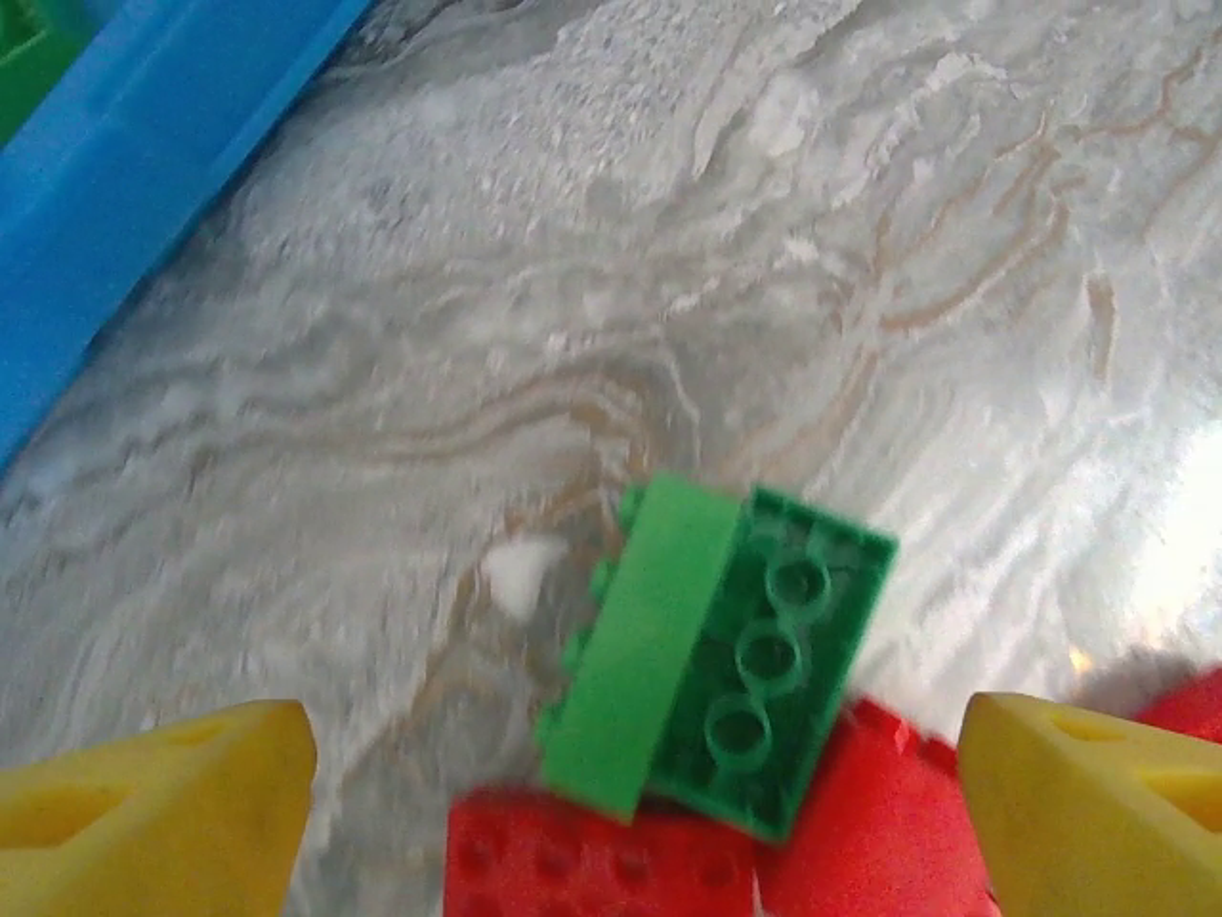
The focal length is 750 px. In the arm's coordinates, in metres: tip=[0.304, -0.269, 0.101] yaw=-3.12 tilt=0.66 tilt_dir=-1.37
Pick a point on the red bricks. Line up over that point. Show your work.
Red bricks: pixel (573, 862)
Where the gripper would land: (667, 696)
Gap right in the image ~ -0.021 m
Gap up in the image ~ -0.034 m
Image right, in the arm's axes = (cos(yaw), sin(yaw)) = (cos(-3.12), sin(-3.12)) = (-1.000, -0.022)
Image up, in the arm's axes = (-sin(yaw), cos(yaw)) = (0.022, -1.000)
Move = gap right * image right + gap up * image up = -0.021 * (-1.000, -0.022) + (-0.034) * (0.022, -1.000) = (0.020, 0.034) m
Goal = tip + move = (0.304, -0.269) + (0.020, 0.034) = (0.324, -0.235) m
Length of the move = sqrt(0.020**2 + 0.034**2) = 0.039 m
Lined up before moving (within 0.02 m)? 0.039 >= 0.02, so no
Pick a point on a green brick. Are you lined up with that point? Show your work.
Green brick: pixel (736, 660)
Where the gripper would land: (667, 696)
Gap right in the image ~ 0.013 m
Gap up in the image ~ 0.006 m
Image right, in the arm's axes = (cos(yaw), sin(yaw)) = (cos(-3.12), sin(-3.12)) = (-1.000, -0.022)
Image up, in the arm's axes = (-sin(yaw), cos(yaw)) = (0.022, -1.000)
Move = gap right * image right + gap up * image up = 0.013 * (-1.000, -0.022) + 0.006 * (0.022, -1.000) = (-0.013, -0.006) m
Goal = tip + move = (0.304, -0.269) + (-0.013, -0.006) = (0.291, -0.275) m
Length of the move = sqrt((-0.013)**2 + (-0.006)**2) = 0.014 m
Lined up (within 0.02 m)? 0.014 < 0.02, so yes
